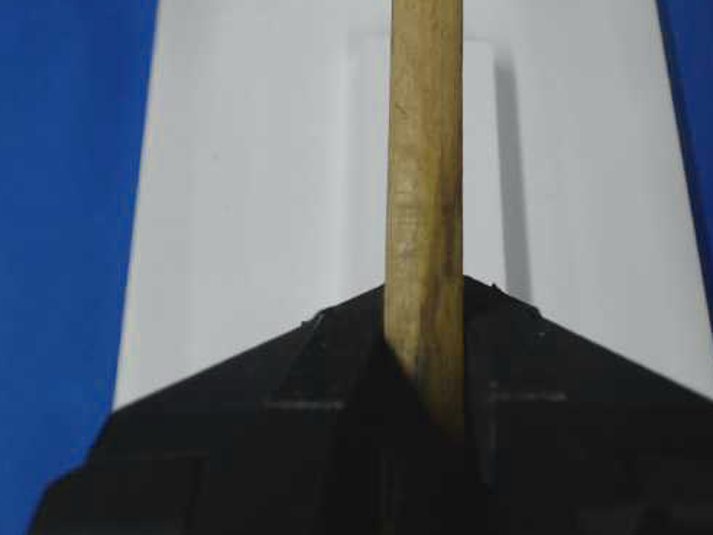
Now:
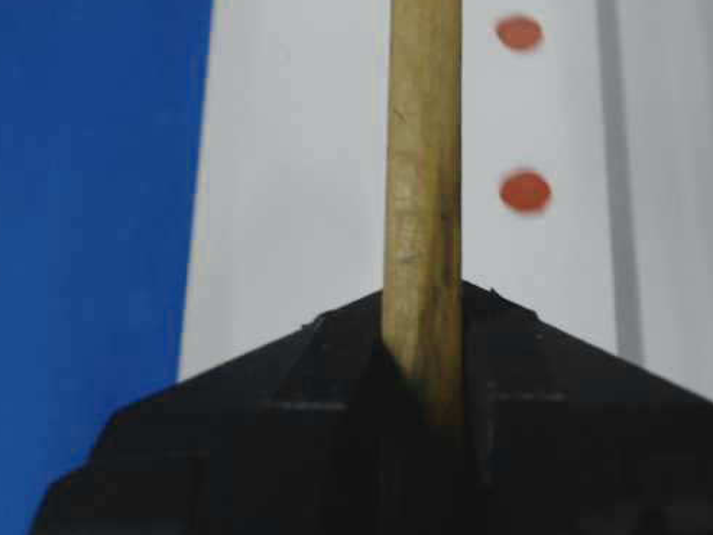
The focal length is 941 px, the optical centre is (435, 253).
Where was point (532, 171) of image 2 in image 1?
hidden
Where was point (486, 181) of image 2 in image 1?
hidden
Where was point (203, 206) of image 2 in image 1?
[139, 301]
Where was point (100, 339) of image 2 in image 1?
[40, 429]
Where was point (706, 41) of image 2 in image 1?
[604, 139]
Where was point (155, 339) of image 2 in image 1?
[92, 428]
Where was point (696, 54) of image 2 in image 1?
[595, 151]
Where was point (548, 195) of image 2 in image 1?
hidden
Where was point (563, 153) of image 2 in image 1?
[471, 247]
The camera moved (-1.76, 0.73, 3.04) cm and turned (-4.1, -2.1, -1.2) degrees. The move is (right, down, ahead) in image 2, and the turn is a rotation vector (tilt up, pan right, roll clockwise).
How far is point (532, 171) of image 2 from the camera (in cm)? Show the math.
Match in image 1: hidden, so can't triangulate
Estimated depth ≈ 33.2 cm
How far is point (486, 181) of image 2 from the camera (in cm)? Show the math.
Match in image 1: hidden, so can't triangulate
Estimated depth ≈ 32.9 cm
